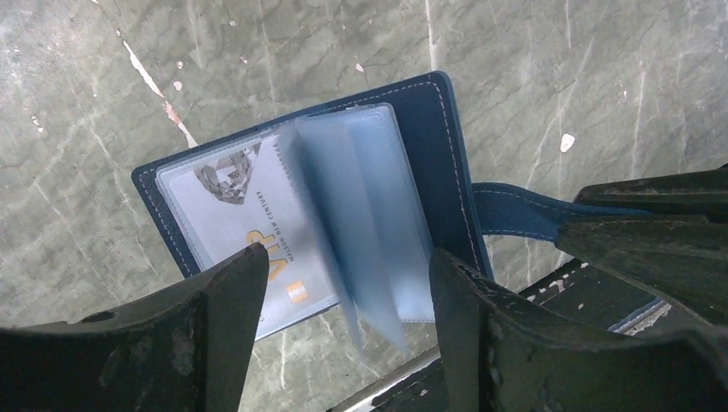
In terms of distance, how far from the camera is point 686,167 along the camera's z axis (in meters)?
0.23

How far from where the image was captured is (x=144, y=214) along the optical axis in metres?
0.17

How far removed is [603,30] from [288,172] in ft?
0.60

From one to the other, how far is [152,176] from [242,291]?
8.1 centimetres

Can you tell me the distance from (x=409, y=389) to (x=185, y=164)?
0.18 m

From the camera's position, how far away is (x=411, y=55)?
179mm

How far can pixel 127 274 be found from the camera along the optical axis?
178 millimetres

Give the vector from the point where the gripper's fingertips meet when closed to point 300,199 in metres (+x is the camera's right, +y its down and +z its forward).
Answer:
(-0.024, -0.022, 0.030)

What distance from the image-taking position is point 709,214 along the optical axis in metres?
0.08

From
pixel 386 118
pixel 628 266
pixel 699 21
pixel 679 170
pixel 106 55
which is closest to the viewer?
pixel 628 266

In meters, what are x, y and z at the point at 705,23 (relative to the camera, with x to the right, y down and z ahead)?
(0.193, -0.104, 0.207)

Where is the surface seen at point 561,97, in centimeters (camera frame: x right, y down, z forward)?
(10.8, -6.1, 20.1)

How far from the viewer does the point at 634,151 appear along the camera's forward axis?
221 mm

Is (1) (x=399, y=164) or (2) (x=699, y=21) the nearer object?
(1) (x=399, y=164)

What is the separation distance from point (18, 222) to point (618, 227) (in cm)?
22.7

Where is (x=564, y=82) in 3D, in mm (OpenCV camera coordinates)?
(109, -68, 199)

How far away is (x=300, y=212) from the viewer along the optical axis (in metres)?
0.18

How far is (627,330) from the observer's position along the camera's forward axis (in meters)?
0.26

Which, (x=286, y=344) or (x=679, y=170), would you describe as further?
(x=679, y=170)

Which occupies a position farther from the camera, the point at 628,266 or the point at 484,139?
the point at 484,139

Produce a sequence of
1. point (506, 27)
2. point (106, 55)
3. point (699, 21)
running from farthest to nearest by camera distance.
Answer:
point (699, 21)
point (506, 27)
point (106, 55)

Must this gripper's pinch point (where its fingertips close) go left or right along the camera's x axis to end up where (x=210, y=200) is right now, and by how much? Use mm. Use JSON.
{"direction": "left", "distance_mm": 63}

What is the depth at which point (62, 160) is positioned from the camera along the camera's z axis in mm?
159

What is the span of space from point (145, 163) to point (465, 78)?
159 millimetres

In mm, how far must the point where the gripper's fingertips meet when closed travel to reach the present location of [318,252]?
43

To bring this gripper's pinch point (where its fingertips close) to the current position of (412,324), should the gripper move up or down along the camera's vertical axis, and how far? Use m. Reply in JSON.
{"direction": "down", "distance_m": 0.052}

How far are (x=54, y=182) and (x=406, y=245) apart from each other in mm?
156
